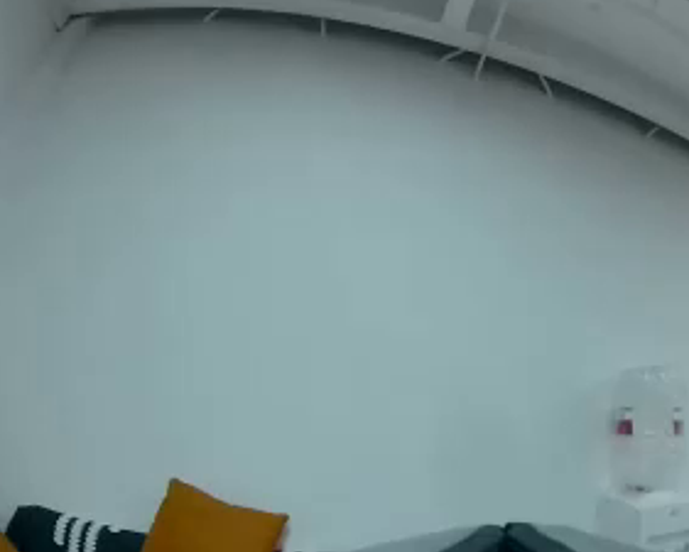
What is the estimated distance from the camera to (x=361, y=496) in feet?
3.456

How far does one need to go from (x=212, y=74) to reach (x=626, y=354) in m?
2.091

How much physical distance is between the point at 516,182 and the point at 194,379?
1371mm

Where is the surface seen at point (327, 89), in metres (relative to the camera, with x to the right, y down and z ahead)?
(-0.107, -0.765, 1.582)

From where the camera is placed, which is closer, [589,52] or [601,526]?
[601,526]

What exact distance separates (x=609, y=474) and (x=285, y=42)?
2.282 metres

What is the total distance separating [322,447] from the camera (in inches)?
43.86

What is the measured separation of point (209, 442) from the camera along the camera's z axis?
113.9 cm

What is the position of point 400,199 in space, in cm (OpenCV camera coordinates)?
(19.6, -28.2, 139.3)

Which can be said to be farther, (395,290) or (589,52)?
(589,52)

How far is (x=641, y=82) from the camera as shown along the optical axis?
1469 millimetres

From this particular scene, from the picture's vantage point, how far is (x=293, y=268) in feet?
4.312

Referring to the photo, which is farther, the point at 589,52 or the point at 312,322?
the point at 589,52

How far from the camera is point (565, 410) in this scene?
3.588ft

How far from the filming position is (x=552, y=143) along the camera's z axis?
59.13 inches

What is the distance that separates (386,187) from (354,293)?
42.2cm

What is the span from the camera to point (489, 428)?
3.595ft

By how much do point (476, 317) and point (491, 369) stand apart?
19.1 centimetres

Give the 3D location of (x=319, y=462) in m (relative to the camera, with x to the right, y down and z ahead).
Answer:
(-0.106, 0.558, 1.099)

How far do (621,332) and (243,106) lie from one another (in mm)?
1779

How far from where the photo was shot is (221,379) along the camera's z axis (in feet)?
3.950
